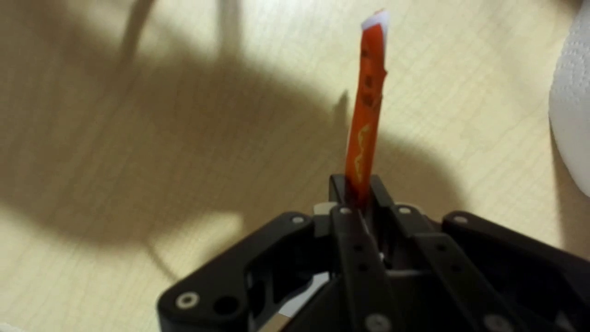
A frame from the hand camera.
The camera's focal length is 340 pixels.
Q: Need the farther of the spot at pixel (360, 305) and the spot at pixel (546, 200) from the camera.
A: That's the spot at pixel (546, 200).
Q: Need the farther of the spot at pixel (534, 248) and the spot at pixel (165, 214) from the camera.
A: That's the spot at pixel (165, 214).
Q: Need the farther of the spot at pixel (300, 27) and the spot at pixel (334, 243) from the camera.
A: That's the spot at pixel (300, 27).
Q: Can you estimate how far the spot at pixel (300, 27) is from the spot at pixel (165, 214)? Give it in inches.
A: ~6.8 in
